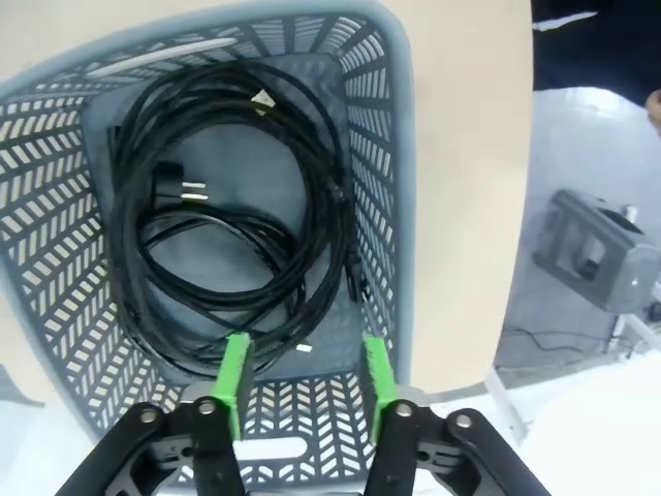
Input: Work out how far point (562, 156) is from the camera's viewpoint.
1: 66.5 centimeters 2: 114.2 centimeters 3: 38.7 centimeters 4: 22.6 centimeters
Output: 2
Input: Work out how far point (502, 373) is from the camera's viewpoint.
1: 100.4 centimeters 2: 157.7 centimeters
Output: 2
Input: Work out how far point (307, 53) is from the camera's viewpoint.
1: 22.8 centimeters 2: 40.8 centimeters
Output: 1
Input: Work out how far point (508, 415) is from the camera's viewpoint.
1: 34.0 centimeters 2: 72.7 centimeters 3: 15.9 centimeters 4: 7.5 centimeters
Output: 2
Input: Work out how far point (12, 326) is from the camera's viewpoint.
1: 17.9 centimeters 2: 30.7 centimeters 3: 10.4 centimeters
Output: 2
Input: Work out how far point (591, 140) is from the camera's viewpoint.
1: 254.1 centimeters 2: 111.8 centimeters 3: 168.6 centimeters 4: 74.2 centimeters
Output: 2
